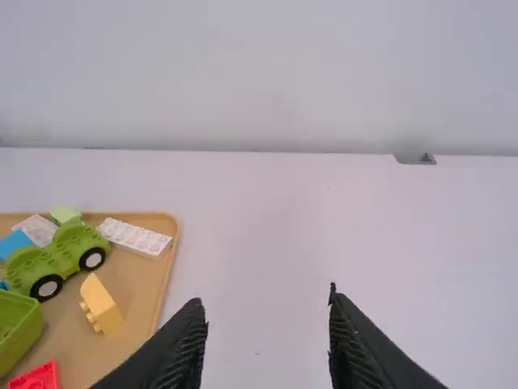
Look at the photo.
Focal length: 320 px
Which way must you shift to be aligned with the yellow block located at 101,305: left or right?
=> left
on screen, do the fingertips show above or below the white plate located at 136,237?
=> below
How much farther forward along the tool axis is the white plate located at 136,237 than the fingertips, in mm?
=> 248 mm
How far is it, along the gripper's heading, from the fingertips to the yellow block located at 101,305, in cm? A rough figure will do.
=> 14 cm
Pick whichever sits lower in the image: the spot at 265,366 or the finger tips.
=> the spot at 265,366
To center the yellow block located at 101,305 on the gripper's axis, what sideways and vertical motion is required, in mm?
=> 149 mm to the left / 139 mm down
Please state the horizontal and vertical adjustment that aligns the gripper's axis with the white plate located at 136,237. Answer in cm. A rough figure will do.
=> 16 cm to the left / 14 cm down
